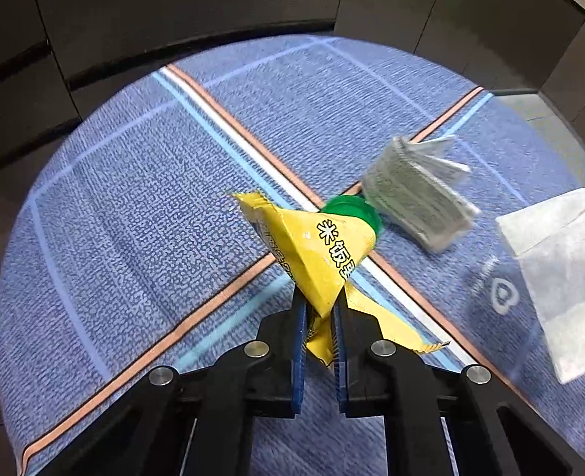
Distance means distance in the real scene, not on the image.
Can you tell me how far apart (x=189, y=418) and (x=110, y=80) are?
0.742 meters

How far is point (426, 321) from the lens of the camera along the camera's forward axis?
167 millimetres

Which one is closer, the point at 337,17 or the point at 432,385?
the point at 432,385

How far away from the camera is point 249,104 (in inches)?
9.14

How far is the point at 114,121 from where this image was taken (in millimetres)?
215

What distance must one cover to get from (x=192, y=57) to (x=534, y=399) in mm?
419

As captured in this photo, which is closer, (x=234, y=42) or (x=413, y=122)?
(x=413, y=122)

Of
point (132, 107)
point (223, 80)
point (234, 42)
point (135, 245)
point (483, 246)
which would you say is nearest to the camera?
point (135, 245)

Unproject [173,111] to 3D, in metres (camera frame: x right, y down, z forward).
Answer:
(-0.099, -0.100, 0.222)

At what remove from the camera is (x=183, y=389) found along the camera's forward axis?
7.1 cm

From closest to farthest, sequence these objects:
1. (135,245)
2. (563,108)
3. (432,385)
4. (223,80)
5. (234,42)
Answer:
(432,385), (135,245), (223,80), (234,42), (563,108)

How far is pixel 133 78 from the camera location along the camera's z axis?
577 mm

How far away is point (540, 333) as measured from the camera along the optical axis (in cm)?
16.5

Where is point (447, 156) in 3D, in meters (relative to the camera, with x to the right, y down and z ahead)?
(0.130, -0.067, 0.228)

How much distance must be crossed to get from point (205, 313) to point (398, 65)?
0.990 feet

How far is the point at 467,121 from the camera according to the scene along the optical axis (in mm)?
252

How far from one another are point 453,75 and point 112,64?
0.667 metres

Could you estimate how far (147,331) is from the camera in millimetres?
152

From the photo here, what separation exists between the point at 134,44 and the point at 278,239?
672 millimetres

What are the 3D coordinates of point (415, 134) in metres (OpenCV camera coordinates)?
(0.103, -0.086, 0.234)

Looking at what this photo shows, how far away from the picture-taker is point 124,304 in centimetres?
15.6

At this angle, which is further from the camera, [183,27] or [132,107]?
[183,27]

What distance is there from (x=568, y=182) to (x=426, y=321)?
0.853 ft
